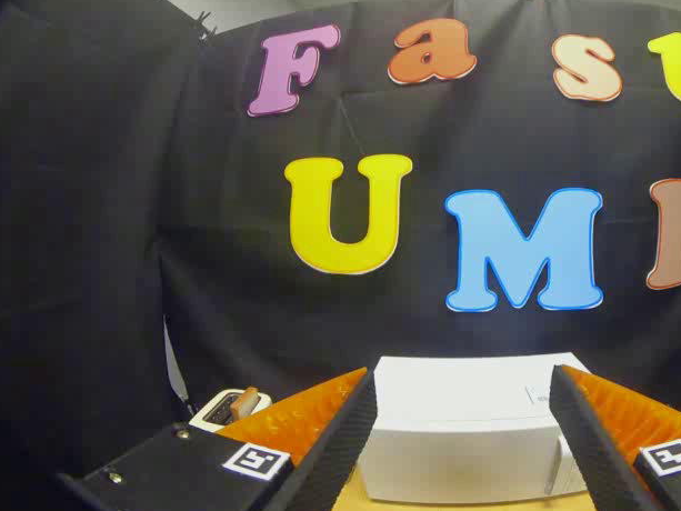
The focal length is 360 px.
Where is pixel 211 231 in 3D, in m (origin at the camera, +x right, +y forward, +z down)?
(-0.361, 0.962, -0.066)

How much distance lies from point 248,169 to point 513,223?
67.8cm

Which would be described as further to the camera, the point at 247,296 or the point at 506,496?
the point at 247,296

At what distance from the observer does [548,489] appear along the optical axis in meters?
0.409

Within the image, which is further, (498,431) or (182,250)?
(182,250)

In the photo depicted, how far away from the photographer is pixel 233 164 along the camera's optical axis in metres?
0.941

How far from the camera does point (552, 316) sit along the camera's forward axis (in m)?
0.669

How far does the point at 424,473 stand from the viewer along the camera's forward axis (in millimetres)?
457

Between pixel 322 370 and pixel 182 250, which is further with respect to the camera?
pixel 182 250

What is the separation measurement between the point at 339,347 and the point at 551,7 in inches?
46.46

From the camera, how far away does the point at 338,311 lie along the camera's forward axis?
2.782ft

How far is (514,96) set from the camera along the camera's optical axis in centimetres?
68.5

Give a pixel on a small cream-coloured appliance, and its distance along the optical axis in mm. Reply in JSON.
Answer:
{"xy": [229, 408], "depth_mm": 672}

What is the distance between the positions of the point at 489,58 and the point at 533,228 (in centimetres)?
49.7

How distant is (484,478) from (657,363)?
0.561 m

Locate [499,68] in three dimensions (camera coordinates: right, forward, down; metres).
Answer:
(0.344, 0.697, -0.516)

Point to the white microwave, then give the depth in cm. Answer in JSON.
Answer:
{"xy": [464, 438], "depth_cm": 43.6}

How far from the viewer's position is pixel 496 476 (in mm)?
433

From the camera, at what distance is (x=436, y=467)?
452mm
